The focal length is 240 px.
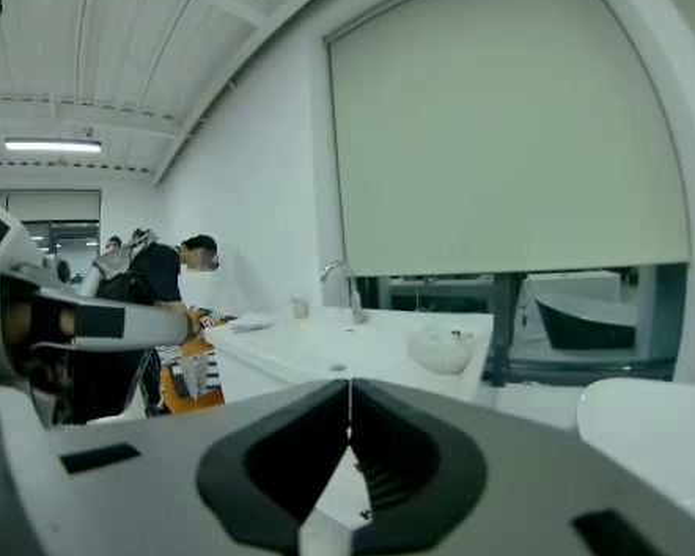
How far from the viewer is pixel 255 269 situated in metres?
1.111

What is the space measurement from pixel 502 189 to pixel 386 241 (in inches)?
16.97

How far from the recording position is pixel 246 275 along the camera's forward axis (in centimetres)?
117.1

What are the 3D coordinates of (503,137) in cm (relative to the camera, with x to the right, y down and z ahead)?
(46.7, -41.2, 55.3)

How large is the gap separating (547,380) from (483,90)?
1.010m

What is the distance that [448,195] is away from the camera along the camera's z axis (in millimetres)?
694

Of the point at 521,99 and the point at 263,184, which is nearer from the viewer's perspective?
the point at 521,99

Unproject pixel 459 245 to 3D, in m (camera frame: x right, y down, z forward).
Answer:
(0.360, -0.100, 0.710)

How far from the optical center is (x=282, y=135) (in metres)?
0.874

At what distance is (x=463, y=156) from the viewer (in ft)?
2.091

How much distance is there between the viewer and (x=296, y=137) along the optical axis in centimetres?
83.6

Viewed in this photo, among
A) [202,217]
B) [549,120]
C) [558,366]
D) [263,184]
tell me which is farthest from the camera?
[202,217]

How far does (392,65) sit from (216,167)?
113.0 centimetres

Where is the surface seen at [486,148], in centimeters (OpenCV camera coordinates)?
(42.3, -38.7, 59.1)

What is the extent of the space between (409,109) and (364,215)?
0.428 meters

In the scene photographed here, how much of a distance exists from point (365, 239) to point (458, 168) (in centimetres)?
42.3

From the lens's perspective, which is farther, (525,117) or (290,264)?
(290,264)

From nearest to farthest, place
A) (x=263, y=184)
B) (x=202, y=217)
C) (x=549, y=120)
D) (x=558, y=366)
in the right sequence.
(x=549, y=120)
(x=558, y=366)
(x=263, y=184)
(x=202, y=217)

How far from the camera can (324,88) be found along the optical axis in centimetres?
81.1

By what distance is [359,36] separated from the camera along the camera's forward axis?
0.708 metres

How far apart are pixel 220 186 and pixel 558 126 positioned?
1.555m

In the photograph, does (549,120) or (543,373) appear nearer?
(549,120)

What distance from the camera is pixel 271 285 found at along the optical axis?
1051 mm
